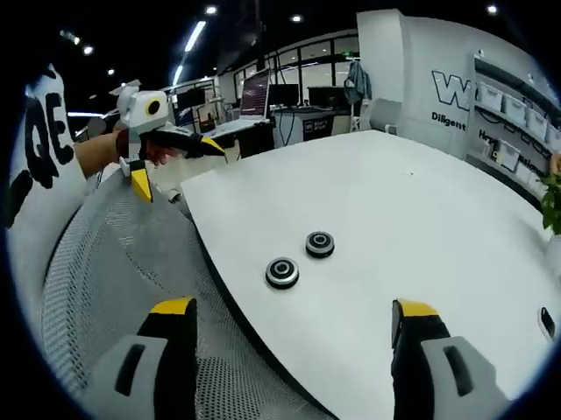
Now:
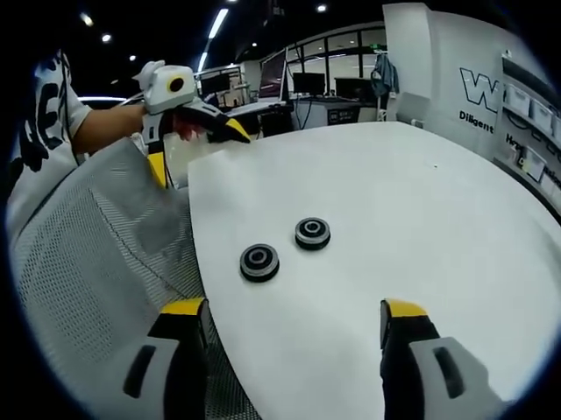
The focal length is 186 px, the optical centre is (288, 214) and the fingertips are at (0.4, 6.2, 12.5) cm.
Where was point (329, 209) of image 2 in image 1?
[328, 223]
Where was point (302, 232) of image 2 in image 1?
[312, 244]
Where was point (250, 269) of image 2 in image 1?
[276, 278]
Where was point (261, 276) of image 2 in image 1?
[286, 284]
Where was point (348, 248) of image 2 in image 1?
[352, 256]
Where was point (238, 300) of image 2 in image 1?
[269, 306]
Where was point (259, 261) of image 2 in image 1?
[283, 271]
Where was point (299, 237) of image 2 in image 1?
[310, 248]
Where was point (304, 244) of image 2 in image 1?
[315, 254]
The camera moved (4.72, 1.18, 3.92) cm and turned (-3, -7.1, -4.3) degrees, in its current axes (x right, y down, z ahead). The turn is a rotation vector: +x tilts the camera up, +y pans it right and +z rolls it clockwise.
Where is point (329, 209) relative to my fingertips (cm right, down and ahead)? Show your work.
Same point in image 1: (328, 223)
Lens distortion: small
Corrected for the turn = (328, 223) rotated by (3, 7.1, 4.3) degrees = (352, 217)
Disparity in x = 352 - 329 = 23 px
Pixels from centre = 352 - 288 = 64 px
Depth = (focal length × move right - pixels from centre × move ahead) / disparity = (186 × 4.72 - 64 × 3.92) / 23 = (877.92 - 250.88) / 23 = 627.04 / 23 = 27.3 cm
Right of the camera = (x - centre x) × depth / focal length = (329 - 288) × 27.3 / 186 = 6.0 cm
Down from the camera = (y - centre y) × depth / focal length = (209 - 214) × 27.3 / 186 = -0.7 cm
Offset = (right, down, depth) - fingertips = (6.0, -0.7, 27.3) - (0.4, 6.2, 12.5) = (5.6, -6.9, 14.8) cm
If I closed now, would that point be between the fingertips? no
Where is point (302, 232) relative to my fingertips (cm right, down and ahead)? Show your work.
Same point in image 1: (312, 244)
Lens distortion: small
Corrected for the turn = (312, 244) rotated by (3, 7.1, 4.3) degrees = (334, 237)
Disparity in x = 334 - 302 = 32 px
Pixels from centre = 334 - 288 = 46 px
Depth = (focal length × move right - pixels from centre × move ahead) / disparity = (186 × 4.72 - 46 × 3.92) / 32 = (877.92 - 180.32) / 32 = 697.6 / 32 = 21.8 cm
Right of the camera = (x - centre x) × depth / focal length = (302 - 288) × 21.8 / 186 = 1.6 cm
Down from the camera = (y - centre y) × depth / focal length = (232 - 214) × 21.8 / 186 = 2.1 cm
Offset = (right, down, depth) - fingertips = (1.6, 2.1, 21.8) - (0.4, 6.2, 12.5) = (1.2, -4.1, 9.3) cm
If I closed now, would that point be between the fingertips? no
